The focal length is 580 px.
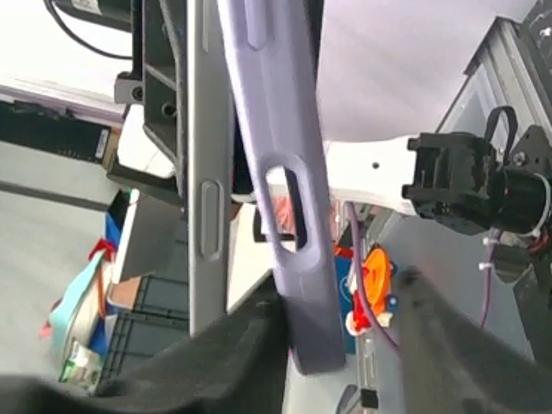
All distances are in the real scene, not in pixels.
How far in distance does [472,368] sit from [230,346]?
3.7cm

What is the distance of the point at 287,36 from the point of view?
0.298 ft

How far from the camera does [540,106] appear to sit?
599 millimetres

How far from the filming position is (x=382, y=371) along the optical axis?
2.919 feet

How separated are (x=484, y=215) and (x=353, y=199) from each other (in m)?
0.124

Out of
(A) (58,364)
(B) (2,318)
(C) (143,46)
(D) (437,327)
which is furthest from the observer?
(B) (2,318)

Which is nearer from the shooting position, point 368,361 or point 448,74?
point 448,74

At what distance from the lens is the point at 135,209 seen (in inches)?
40.90

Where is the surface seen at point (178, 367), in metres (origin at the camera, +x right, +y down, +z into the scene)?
(-0.014, 0.023, 0.085)

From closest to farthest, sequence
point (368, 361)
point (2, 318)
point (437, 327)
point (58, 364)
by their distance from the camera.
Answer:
point (437, 327)
point (368, 361)
point (58, 364)
point (2, 318)

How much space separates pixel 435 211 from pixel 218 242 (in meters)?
0.425

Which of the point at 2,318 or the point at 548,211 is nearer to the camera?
the point at 548,211

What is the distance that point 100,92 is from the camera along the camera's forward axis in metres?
0.866

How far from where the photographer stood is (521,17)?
724mm

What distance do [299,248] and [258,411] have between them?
3.5cm

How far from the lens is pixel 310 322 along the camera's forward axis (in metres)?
0.121

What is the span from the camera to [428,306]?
0.109m

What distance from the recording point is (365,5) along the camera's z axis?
0.743 m

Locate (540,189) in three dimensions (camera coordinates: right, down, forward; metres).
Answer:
(0.253, -0.017, 0.530)

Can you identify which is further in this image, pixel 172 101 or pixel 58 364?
pixel 58 364

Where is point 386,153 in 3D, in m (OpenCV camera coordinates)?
(0.102, -0.049, 0.529)

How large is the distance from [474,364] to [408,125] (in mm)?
833

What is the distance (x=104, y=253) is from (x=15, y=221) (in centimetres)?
60.5
